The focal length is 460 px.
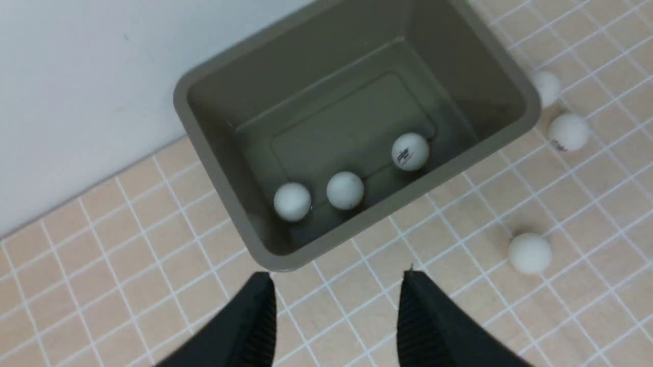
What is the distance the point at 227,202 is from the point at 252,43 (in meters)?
0.17

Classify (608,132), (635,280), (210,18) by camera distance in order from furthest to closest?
(608,132) → (635,280) → (210,18)

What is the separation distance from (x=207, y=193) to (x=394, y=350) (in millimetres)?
263

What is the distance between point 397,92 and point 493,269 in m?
0.23

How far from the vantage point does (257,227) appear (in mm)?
428

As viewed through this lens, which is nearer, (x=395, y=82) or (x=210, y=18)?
(x=210, y=18)

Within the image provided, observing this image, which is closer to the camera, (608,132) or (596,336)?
(596,336)

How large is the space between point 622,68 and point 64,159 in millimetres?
621

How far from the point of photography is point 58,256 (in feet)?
1.68

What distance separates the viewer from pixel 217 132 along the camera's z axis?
0.50 meters

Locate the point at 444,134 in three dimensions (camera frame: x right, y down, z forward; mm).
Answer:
(130, -62, 521)

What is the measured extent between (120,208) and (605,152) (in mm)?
540

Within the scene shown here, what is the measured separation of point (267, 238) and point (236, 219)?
0.04 metres

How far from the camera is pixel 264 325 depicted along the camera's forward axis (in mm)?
99

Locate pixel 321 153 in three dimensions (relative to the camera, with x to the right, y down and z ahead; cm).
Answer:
(-0.8, -4.2, 52.6)

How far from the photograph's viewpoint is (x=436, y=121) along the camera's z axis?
0.53 metres

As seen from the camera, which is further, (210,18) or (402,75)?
(402,75)

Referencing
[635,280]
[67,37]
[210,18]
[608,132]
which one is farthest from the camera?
[608,132]

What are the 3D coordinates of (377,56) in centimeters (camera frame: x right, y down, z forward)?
(5.8, -16.1, 55.7)

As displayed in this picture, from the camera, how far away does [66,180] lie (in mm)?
509

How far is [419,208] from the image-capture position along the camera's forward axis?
49.9 centimetres

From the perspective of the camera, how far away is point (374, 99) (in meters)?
0.54

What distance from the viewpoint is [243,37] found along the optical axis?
18.42 inches
